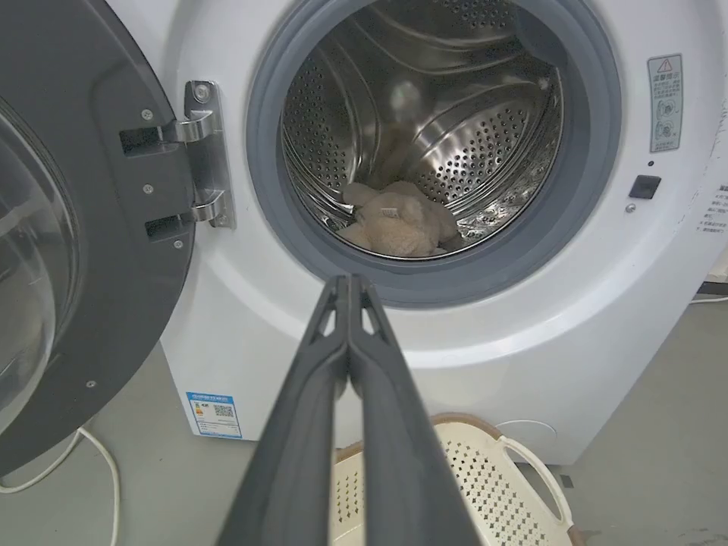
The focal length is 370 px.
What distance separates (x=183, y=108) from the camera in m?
0.319

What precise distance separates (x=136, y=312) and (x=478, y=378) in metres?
0.391

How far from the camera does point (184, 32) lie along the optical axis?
285mm

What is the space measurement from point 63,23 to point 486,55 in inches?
24.30

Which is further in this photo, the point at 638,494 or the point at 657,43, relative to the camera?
the point at 638,494

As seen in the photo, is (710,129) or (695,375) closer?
(710,129)

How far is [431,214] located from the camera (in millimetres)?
613

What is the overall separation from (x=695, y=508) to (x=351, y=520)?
54.9 cm

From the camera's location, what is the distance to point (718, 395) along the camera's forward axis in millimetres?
747

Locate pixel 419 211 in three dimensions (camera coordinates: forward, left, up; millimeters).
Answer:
(565, -82, 93)

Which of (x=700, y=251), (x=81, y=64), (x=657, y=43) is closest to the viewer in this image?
(x=81, y=64)

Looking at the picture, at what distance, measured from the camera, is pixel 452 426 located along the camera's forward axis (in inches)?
20.13

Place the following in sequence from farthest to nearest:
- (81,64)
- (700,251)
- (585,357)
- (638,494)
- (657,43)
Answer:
1. (638,494)
2. (585,357)
3. (700,251)
4. (657,43)
5. (81,64)

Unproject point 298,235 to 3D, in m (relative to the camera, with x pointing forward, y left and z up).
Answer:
(0.394, 0.072, 0.040)

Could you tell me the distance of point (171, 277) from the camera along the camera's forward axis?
1.112 ft

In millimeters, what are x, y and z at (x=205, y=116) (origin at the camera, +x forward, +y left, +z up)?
(318, 142, 138)

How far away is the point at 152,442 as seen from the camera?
606 millimetres

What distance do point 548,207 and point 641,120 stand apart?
11.1 cm

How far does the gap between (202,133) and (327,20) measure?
0.460 feet

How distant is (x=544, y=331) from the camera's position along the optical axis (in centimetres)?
43.7

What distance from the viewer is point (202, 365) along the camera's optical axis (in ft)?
1.611

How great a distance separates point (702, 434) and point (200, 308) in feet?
2.933

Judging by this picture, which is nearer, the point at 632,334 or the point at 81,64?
the point at 81,64
